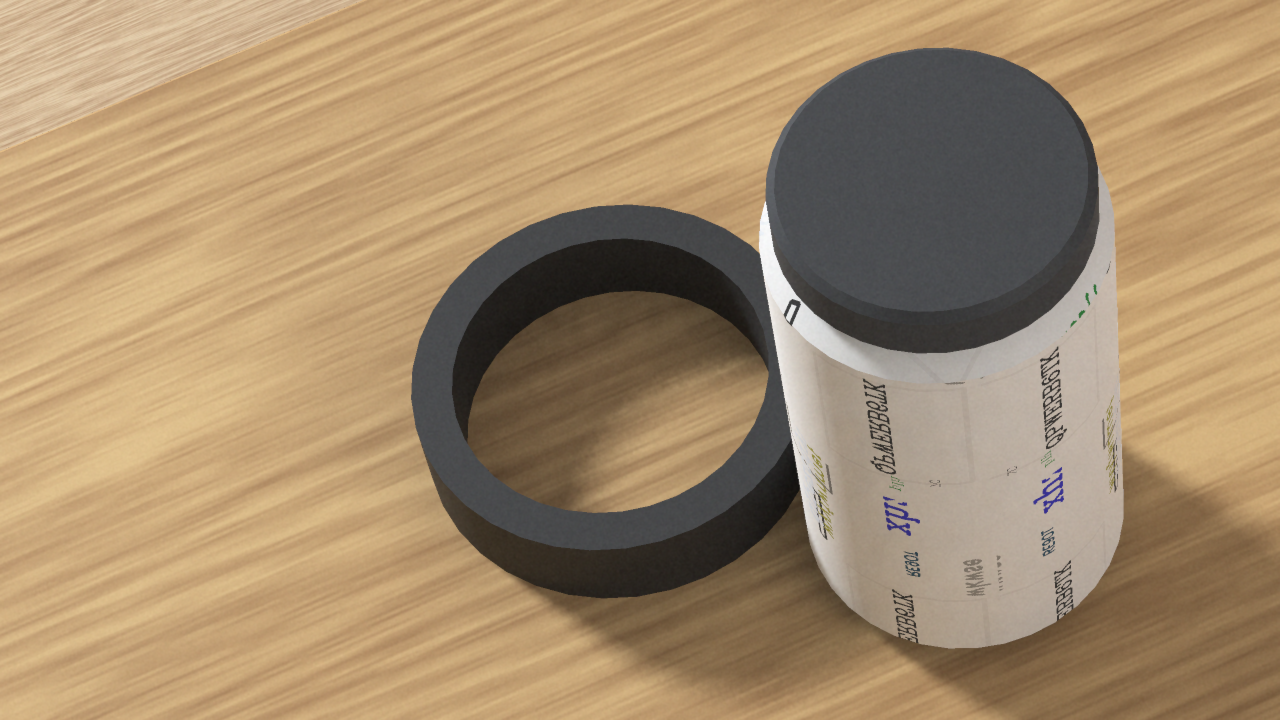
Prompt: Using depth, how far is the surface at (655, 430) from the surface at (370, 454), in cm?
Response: 7.0

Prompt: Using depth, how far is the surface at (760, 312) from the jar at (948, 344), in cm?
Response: 14.6

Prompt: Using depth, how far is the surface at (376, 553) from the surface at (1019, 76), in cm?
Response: 21.8

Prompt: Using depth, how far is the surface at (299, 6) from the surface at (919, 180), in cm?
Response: 142.4

